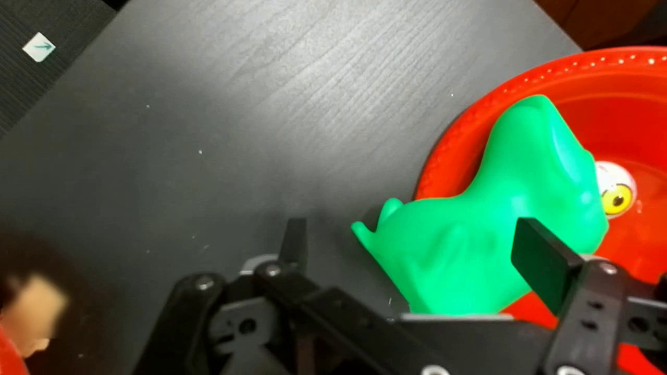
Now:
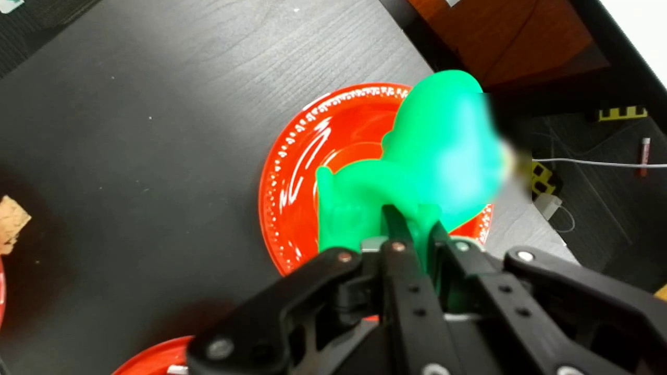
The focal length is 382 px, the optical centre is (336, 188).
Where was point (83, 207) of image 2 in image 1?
[129, 278]
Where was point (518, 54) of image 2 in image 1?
[580, 22]
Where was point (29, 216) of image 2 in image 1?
[65, 298]
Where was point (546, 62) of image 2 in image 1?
[614, 26]
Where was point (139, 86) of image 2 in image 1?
[183, 112]
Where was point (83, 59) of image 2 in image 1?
[109, 86]
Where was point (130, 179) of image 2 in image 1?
[184, 235]
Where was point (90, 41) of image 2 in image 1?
[115, 62]
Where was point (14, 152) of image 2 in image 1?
[39, 218]
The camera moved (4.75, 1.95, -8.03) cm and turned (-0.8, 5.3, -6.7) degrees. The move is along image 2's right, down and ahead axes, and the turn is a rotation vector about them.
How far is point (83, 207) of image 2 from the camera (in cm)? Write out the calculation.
Match in image 1: (129, 278)
Lens distortion: small
With the camera's turn undone = (129, 278) rotated by (0.8, -5.3, 6.7) degrees = (72, 249)
Shift in y = 249 - 207 = 42 px
Pixels from centre = 249 - 188 = 61 px
Depth = (focal length · move down - pixels from centre · move ahead) / shift = (382 · 1.95 - 61 · (-8.03)) / 42 = (744.9 - (-489.83)) / 42 = 1234.73 / 42 = 29.4 cm
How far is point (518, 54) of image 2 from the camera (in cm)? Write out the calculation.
Match in image 1: (580, 22)
Lens distortion: small
With the camera's turn undone = (580, 22) rotated by (0.8, -5.3, 6.7) degrees = (551, 51)
Shift in x = 551 - 518 = 33 px
Pixels from centre = 551 - 336 = 215 px
Depth = (focal length · move right - pixels from centre · move ahead) / shift = (382 · 4.75 - 215 · (-8.03)) / 33 = (1814.5 - (-1726.45)) / 33 = 3540.95 / 33 = 107.3 cm
